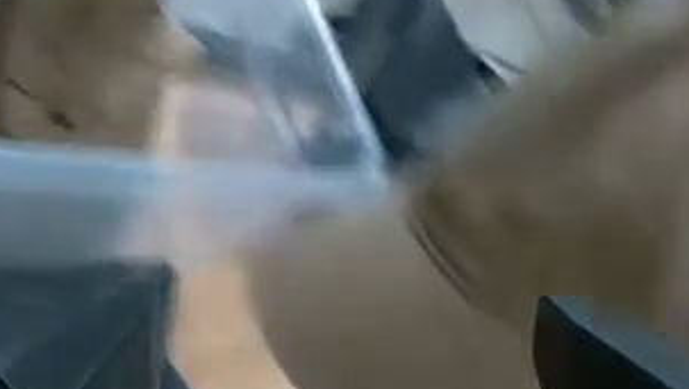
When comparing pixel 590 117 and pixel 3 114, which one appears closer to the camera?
pixel 590 117

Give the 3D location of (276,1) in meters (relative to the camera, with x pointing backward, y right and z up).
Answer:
(-0.448, -0.042, 0.118)

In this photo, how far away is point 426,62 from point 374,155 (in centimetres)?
24.2

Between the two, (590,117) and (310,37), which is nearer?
(590,117)

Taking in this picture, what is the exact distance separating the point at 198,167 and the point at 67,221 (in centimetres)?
8.2

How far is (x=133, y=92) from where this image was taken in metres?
0.39

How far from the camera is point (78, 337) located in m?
0.08

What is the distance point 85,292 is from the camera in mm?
379

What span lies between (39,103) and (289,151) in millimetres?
142

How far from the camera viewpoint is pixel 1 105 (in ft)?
1.21

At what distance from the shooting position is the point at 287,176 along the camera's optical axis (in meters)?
0.34

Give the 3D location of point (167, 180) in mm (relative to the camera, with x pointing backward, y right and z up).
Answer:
(-292, -71, 5)

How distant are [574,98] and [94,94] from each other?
252mm

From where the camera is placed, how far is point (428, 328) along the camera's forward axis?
274mm

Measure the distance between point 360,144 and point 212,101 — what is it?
0.11m

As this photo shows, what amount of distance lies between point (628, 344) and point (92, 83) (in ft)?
1.18

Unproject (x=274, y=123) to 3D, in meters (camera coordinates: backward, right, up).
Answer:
(-0.445, -0.043, 0.043)

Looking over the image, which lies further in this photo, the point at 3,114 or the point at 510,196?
the point at 3,114

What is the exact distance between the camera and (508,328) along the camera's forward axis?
26.7 cm

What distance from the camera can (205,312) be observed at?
0.46m

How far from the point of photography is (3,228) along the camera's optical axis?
1.053 ft
